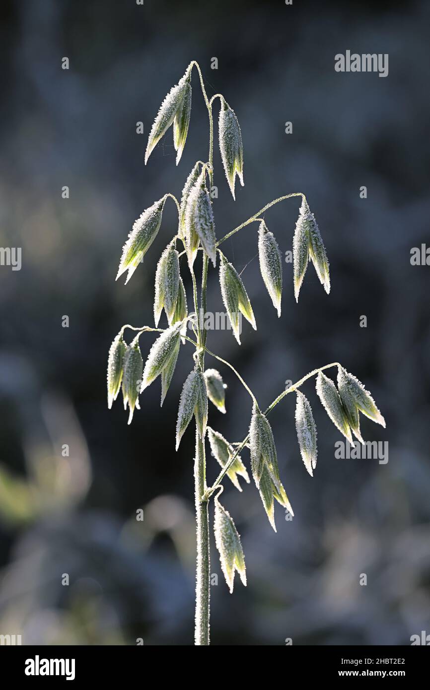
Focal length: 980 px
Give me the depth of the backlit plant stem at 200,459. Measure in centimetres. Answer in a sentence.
The depth of the backlit plant stem at 200,459 is 24.1 cm.

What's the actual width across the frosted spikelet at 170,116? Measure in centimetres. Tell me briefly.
For the frosted spikelet at 170,116, the width is 0.8 cm.

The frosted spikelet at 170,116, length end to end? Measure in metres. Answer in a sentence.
In real life, the frosted spikelet at 170,116 is about 0.027 m long.

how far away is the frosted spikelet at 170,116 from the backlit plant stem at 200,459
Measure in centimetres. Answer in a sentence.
The straight-line distance between the backlit plant stem at 200,459 and the frosted spikelet at 170,116 is 8.6 cm.

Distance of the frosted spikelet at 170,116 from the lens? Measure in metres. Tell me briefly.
The frosted spikelet at 170,116 sits 0.247 m from the camera.

